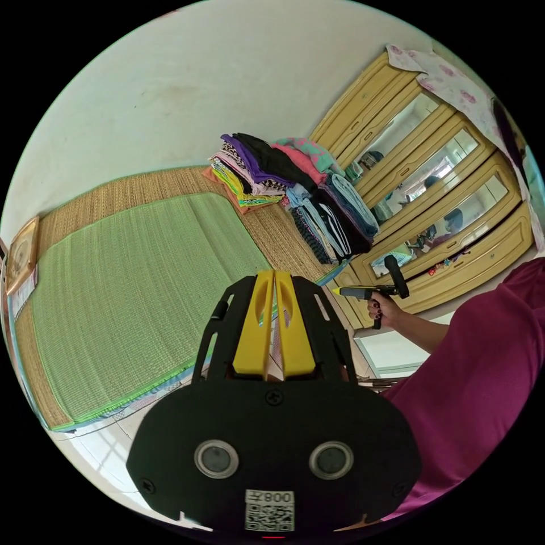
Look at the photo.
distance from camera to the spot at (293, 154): 92.1 cm
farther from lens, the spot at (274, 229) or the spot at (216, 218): the spot at (274, 229)
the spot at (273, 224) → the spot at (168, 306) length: 76.0 cm
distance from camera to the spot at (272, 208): 105.8 cm
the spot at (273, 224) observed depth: 99.6 cm
